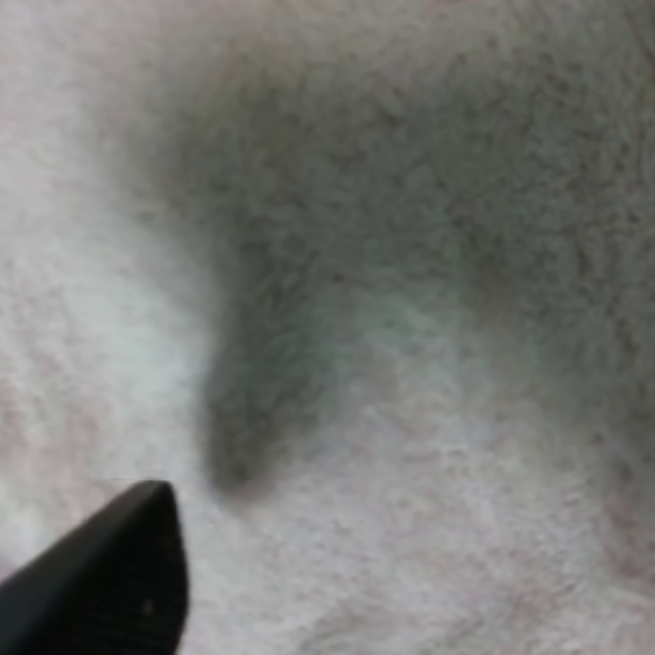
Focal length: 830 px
gripper translation to the towel at (x=386, y=276) - left by 1.1 cm; up by 4.0 cm; forward by 0.1 cm
